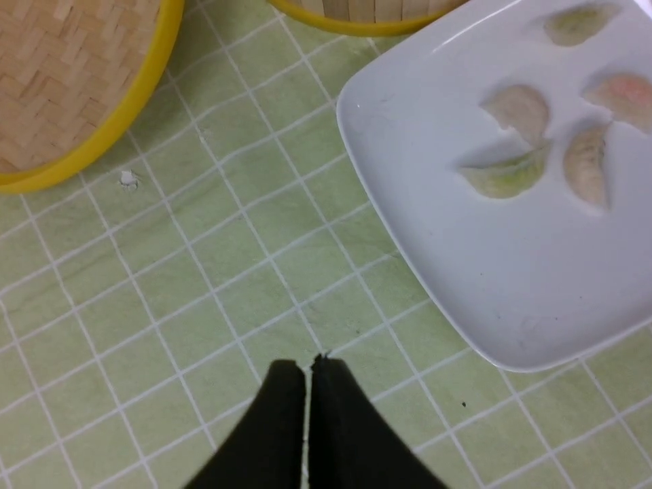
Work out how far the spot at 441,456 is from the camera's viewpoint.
15.6 inches
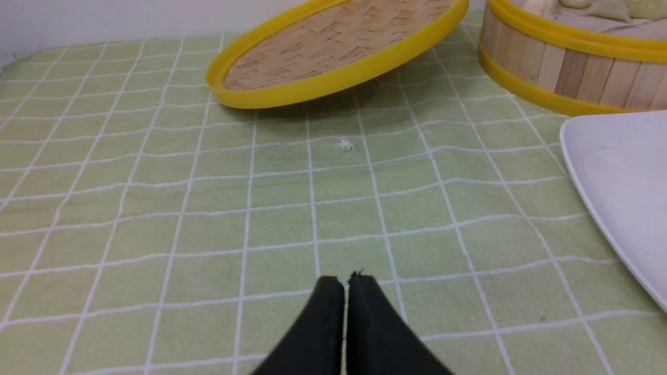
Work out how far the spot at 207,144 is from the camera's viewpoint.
16.2 inches
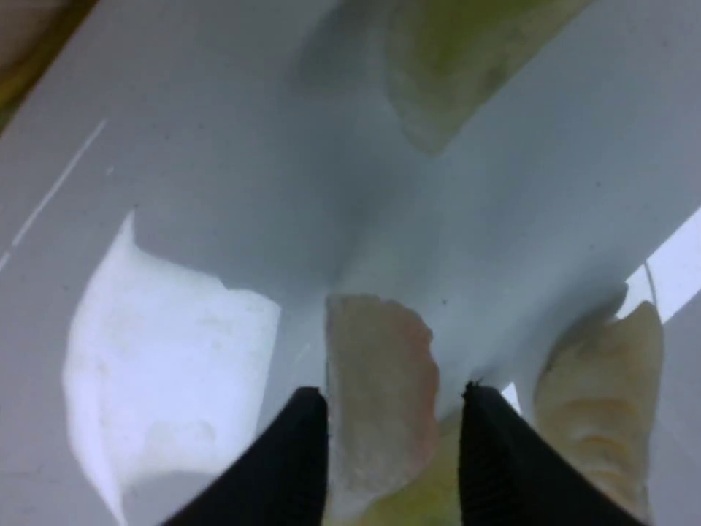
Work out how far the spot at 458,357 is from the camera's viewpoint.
6.0 inches
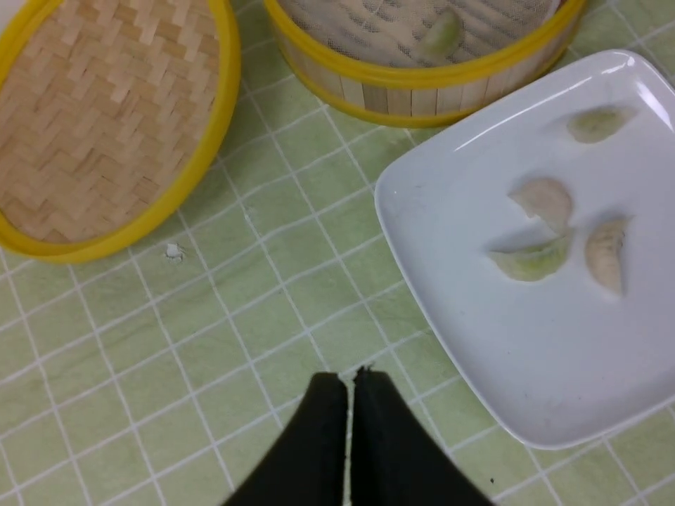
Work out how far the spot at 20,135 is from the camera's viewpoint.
21.0 inches
